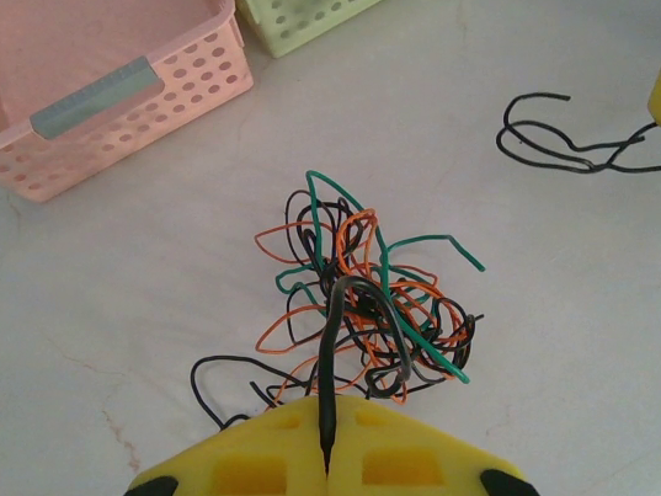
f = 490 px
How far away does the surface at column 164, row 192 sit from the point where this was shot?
0.352m

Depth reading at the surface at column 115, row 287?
0.332m

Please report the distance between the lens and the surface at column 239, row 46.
0.323m

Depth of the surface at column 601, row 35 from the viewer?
0.350m

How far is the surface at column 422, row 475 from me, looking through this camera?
0.074m

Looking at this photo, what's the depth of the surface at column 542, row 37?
0.355m

